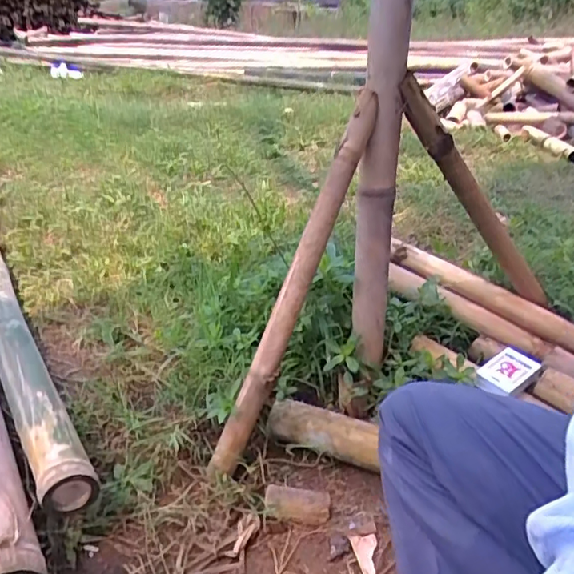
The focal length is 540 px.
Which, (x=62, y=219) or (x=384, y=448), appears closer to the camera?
(x=384, y=448)

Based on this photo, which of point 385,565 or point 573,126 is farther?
point 573,126

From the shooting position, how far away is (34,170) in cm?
173.1

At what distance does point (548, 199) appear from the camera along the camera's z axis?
5.313ft

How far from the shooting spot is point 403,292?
103.6 centimetres

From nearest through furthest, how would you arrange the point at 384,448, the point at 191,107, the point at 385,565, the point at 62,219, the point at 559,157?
the point at 384,448, the point at 385,565, the point at 62,219, the point at 559,157, the point at 191,107

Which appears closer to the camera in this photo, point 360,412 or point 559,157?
point 360,412

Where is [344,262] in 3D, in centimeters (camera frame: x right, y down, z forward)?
(12.2, -5.3, 113.9)

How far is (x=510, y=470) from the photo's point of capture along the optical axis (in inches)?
18.65

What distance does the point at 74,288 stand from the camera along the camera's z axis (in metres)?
1.080

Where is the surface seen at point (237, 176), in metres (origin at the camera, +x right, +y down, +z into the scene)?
(-0.152, -0.340, 1.656)

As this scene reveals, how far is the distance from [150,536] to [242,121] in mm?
1856

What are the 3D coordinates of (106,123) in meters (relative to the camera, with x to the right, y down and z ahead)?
(-0.720, -0.650, 2.154)

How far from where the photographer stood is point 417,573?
51.0cm

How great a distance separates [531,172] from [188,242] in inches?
49.71

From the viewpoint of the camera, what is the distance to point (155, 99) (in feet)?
8.256

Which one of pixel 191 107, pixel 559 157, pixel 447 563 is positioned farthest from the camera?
pixel 191 107

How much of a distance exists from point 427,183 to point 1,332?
129.6 cm

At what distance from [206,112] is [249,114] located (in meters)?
0.216

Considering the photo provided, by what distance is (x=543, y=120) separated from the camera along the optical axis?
7.112 feet

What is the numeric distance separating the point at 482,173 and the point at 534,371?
44.65 inches

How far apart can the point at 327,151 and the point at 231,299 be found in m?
1.139

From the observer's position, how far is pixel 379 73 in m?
0.725
